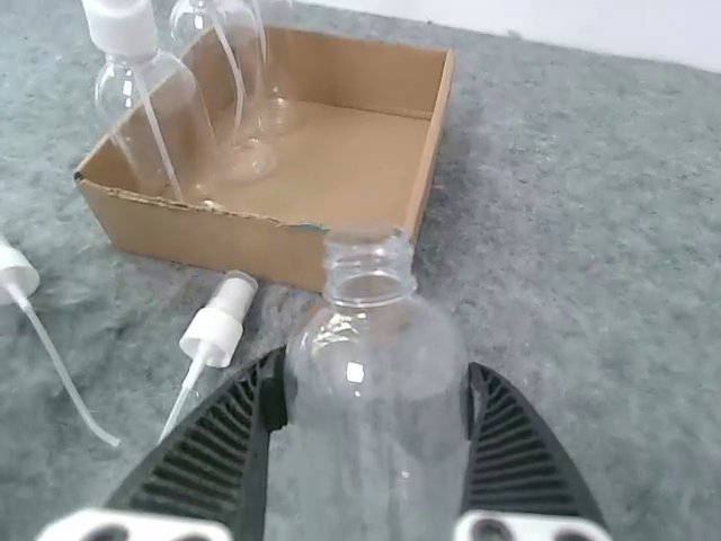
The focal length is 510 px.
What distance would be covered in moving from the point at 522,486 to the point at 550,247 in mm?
195

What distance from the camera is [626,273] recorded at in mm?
252

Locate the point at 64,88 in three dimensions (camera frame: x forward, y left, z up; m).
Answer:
(0.365, 0.219, 0.131)

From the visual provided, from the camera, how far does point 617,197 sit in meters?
0.288

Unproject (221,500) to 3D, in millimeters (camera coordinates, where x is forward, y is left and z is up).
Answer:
(84, 25, -38)

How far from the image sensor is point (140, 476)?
0.085 m

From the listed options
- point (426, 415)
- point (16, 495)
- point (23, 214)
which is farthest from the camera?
point (23, 214)

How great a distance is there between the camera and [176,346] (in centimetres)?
23.3

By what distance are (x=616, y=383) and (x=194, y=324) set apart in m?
0.185

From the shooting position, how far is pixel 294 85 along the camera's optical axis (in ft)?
1.145

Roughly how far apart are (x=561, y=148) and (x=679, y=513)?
8.30 inches

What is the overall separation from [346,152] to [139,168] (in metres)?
0.125

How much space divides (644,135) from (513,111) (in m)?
0.085

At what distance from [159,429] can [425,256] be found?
145 mm

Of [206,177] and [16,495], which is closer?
[16,495]

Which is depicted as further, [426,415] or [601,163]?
[601,163]

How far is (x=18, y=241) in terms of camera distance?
275 millimetres

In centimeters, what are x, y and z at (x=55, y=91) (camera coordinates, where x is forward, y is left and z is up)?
(36.3, 22.5, 12.8)

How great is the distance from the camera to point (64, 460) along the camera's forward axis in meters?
0.205

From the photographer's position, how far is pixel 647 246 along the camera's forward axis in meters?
0.264

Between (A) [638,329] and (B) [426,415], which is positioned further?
(A) [638,329]

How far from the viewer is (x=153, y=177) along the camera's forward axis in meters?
0.255

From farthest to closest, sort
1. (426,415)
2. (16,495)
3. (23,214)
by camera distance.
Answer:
(23,214), (16,495), (426,415)
